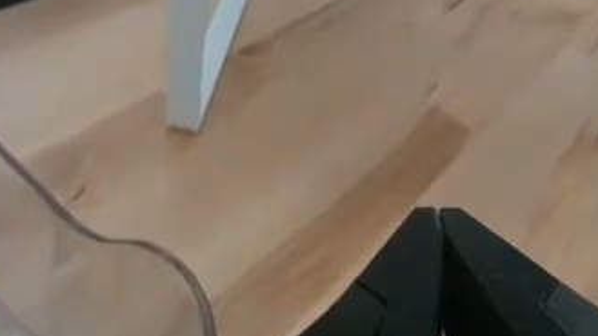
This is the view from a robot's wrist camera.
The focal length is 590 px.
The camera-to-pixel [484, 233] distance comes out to 9.0 cm.
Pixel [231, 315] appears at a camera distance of 23.6 cm.
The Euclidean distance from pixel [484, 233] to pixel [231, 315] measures 16.2 cm.
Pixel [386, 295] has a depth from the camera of 7.1 cm.
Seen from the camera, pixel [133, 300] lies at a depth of 23.3 cm.
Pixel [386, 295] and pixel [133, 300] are 17.9 cm apart.
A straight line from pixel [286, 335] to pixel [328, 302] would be 2.2 cm long.
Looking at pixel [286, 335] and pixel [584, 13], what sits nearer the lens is pixel [286, 335].
